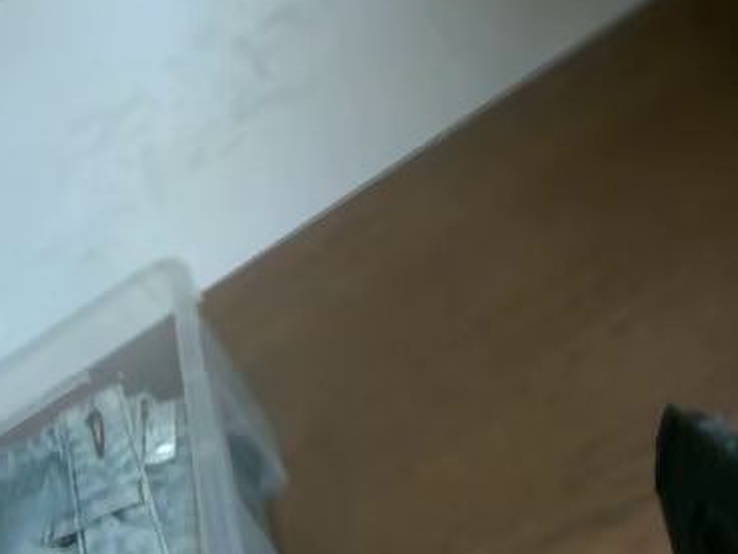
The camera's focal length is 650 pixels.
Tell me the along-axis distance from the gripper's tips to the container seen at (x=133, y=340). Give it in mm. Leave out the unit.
290
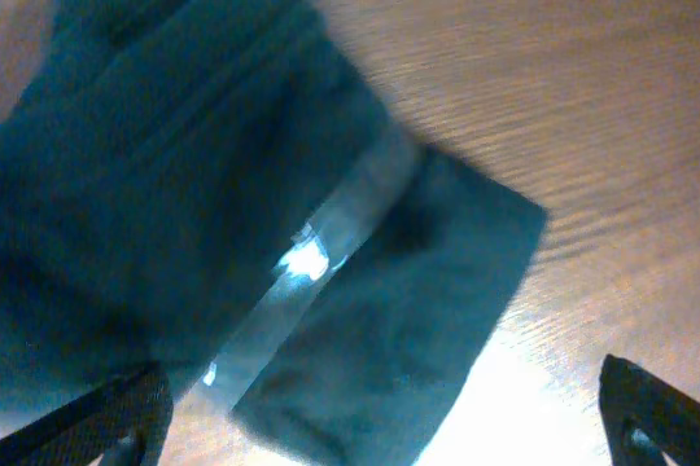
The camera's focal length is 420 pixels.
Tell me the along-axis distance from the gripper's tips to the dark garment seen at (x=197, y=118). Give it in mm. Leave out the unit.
61
